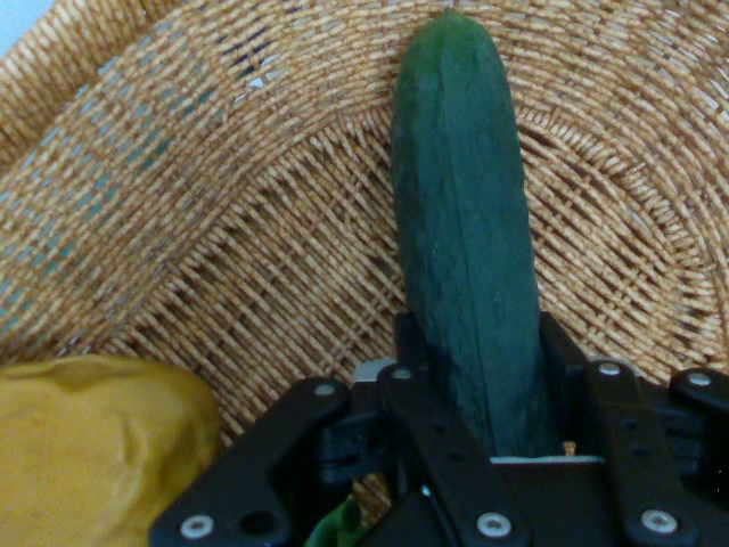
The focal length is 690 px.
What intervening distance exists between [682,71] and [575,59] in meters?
0.03

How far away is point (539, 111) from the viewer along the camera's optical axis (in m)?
0.24

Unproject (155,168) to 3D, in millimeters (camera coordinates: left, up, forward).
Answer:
(68, 34, 223)

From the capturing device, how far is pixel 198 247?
0.23m

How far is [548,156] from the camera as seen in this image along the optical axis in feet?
0.77

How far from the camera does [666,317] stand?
224mm

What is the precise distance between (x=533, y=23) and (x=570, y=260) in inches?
3.08

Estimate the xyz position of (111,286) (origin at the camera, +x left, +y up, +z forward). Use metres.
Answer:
(0.084, -0.005, 0.228)

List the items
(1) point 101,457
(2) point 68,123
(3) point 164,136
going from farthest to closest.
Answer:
(3) point 164,136
(2) point 68,123
(1) point 101,457

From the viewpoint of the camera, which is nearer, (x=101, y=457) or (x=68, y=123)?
(x=101, y=457)

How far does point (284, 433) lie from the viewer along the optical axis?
128 mm

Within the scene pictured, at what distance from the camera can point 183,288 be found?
23.1 centimetres

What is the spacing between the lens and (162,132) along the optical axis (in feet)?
0.72

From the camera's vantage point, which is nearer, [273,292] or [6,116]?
[6,116]

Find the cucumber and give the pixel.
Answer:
(463,228)

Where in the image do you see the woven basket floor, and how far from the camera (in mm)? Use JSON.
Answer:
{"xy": [228, 228], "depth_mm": 234}

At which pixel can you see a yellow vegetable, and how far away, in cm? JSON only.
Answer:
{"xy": [90, 446], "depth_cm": 17.6}

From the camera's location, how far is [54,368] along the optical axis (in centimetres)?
18.2

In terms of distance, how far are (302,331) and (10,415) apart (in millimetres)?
87

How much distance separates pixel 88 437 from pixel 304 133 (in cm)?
11.9
